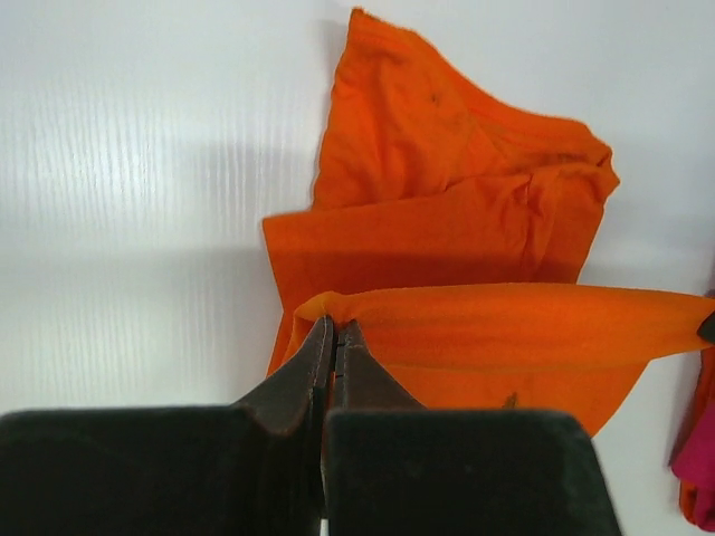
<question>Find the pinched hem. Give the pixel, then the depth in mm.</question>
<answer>(469, 318), 178 mm</answer>
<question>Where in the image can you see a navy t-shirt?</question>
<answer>No navy t-shirt visible.</answer>
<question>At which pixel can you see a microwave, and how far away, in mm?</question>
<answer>Microwave not visible.</answer>
